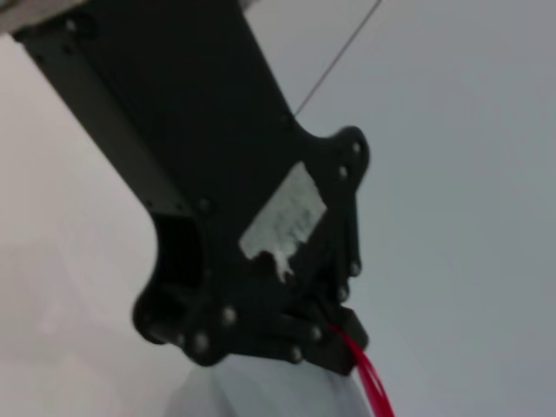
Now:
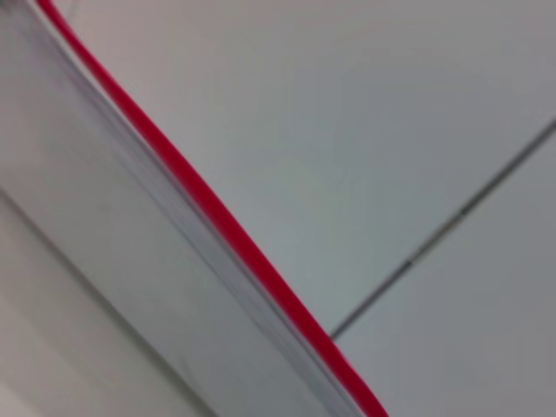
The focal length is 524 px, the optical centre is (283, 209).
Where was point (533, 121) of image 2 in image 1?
out of view
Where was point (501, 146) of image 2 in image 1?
out of view
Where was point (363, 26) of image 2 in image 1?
out of view
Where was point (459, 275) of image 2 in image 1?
out of view
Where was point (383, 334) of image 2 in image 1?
out of view
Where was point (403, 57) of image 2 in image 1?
out of view
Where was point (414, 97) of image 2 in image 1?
out of view
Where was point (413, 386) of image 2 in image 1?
out of view
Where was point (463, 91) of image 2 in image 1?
out of view
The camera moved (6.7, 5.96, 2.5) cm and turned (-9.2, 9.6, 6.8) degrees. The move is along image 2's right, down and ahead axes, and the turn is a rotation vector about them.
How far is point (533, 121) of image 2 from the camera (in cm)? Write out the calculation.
In image 1: out of view, so can't triangulate
Estimated depth: about 29.4 cm
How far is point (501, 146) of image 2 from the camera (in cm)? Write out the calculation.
In image 1: out of view, so can't triangulate
Estimated depth: about 30.5 cm
